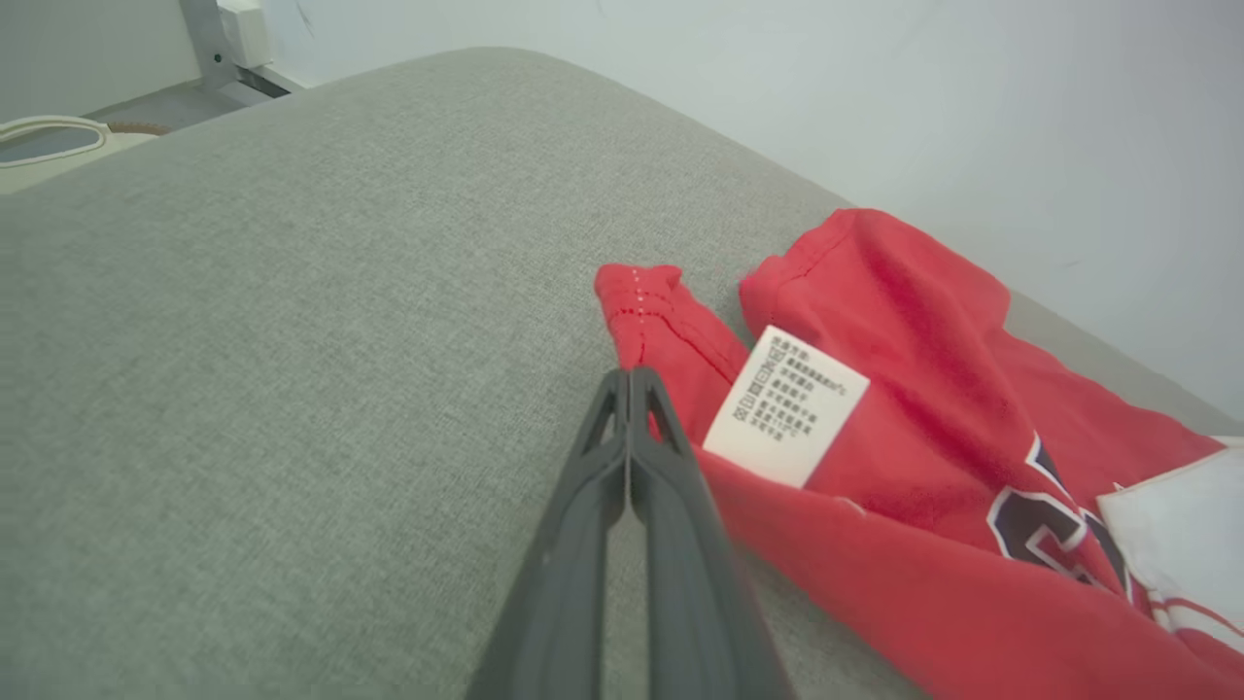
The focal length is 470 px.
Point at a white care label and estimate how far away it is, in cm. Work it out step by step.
Location: (786, 407)
Opposite edges: (753, 471), (820, 351)
Apparent size = √((820 - 753)² + (471 - 351)²) = 137 px
True size ≈ 3.4 cm
Depth = focal length · true size / apparent size = 470 · 3.4 / 137 = 11.7 cm
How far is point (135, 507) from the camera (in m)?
0.130
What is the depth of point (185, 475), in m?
0.136
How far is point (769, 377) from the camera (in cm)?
11.4
